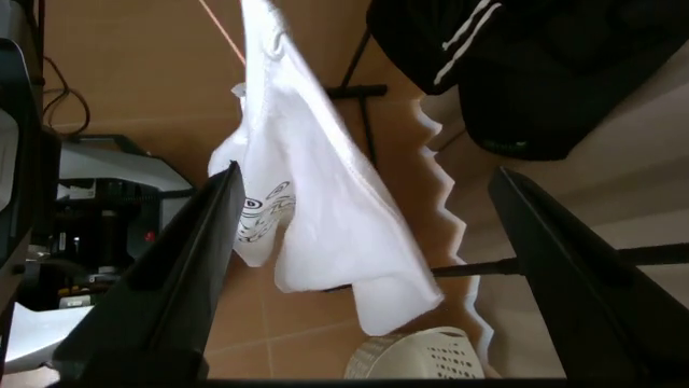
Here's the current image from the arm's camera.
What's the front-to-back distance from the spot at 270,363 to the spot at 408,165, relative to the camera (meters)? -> 0.25
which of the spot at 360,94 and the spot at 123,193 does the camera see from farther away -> spot at 360,94
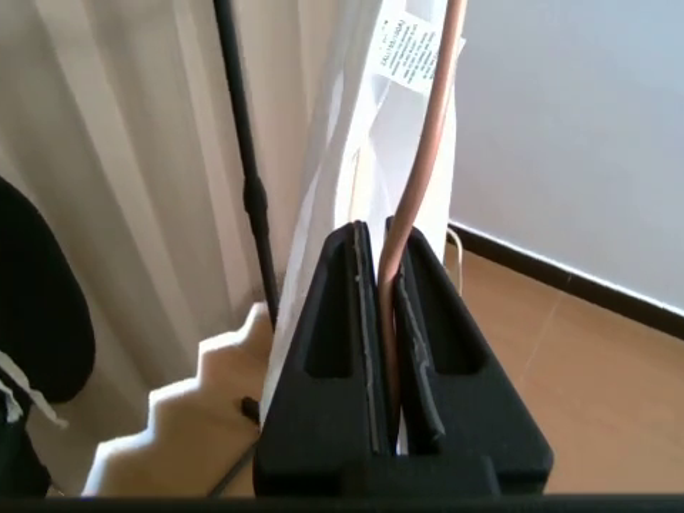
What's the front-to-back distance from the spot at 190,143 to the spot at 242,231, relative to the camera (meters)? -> 0.26
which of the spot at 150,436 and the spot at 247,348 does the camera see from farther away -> spot at 247,348
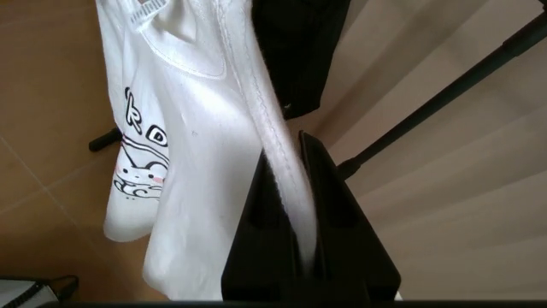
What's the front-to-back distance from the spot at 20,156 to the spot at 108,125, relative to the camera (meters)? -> 0.19
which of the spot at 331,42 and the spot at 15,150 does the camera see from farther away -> spot at 15,150
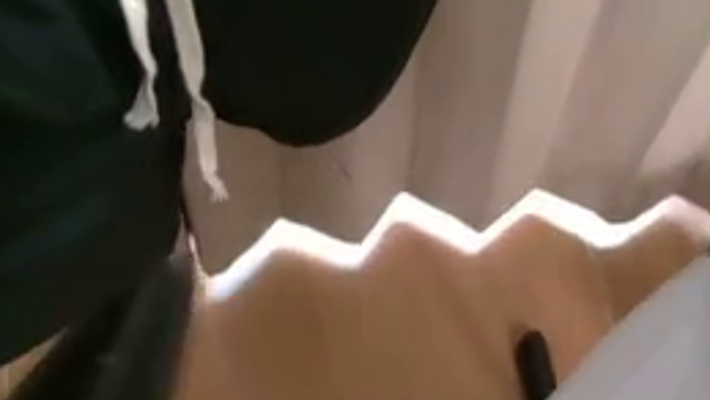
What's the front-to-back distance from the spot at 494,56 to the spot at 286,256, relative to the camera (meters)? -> 0.28
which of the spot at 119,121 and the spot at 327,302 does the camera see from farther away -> spot at 327,302
